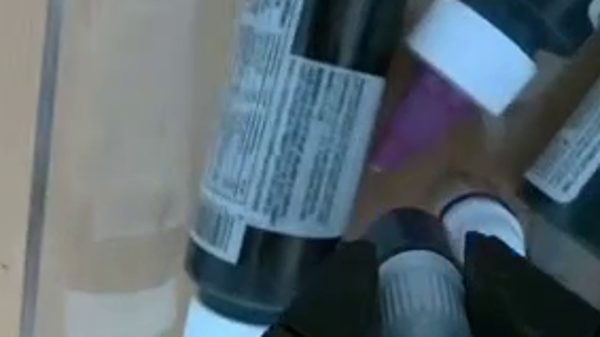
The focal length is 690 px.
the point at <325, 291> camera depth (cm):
8.5
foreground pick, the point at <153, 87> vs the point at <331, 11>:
point at <331, 11>
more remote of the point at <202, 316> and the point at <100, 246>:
point at <100, 246>
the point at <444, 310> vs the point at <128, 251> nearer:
point at <444, 310>
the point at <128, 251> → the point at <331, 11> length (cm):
9.2
